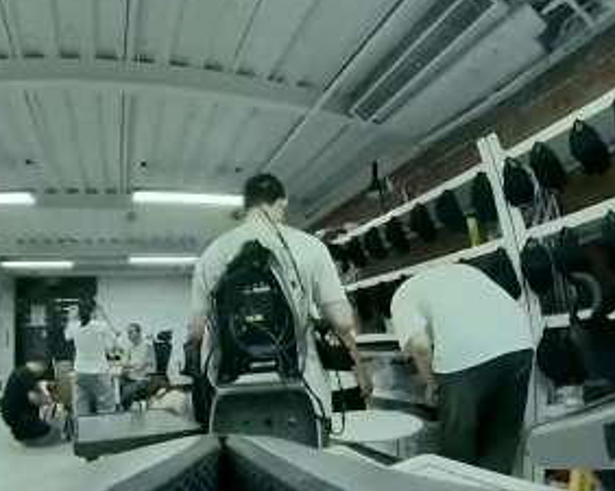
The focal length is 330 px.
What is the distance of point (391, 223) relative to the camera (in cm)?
259.2

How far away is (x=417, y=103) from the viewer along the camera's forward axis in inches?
104.21

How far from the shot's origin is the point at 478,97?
2.620 metres

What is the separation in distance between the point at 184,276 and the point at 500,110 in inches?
177.72

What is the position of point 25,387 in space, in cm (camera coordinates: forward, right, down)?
(252.9, -301.1, 155.4)

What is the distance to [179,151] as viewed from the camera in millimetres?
3262

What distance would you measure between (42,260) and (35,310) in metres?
0.793

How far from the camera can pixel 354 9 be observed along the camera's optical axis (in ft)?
6.747

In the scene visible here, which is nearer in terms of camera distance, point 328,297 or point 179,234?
point 328,297

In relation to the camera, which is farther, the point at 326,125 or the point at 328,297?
the point at 326,125

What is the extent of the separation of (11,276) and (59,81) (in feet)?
13.307

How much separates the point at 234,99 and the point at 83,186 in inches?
95.35

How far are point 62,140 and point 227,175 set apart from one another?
196.6 centimetres

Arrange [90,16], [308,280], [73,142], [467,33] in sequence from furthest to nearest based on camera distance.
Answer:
[73,142], [467,33], [90,16], [308,280]

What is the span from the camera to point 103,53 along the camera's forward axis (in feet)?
6.066

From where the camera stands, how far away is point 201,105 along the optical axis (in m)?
2.680

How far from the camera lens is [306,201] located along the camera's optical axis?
5.066 metres

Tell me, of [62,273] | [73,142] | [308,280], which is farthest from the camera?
[62,273]

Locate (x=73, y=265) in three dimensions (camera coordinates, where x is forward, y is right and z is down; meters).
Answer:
(4.178, -3.536, 0.252)

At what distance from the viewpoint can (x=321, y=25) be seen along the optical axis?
7.036 ft

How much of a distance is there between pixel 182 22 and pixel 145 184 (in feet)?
7.621

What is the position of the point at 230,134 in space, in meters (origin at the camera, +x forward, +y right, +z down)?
(3.178, -0.737, -1.129)
